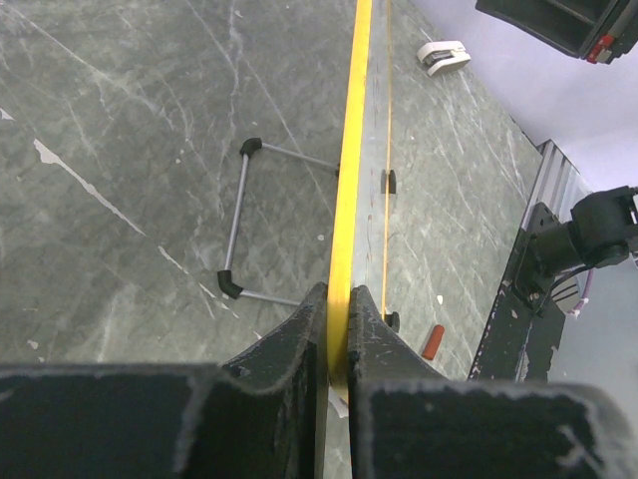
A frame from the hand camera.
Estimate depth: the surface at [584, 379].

~56.3 centimeters.

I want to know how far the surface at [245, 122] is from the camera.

~42.6 centimeters.

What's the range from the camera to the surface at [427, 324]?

~45.4 centimeters.

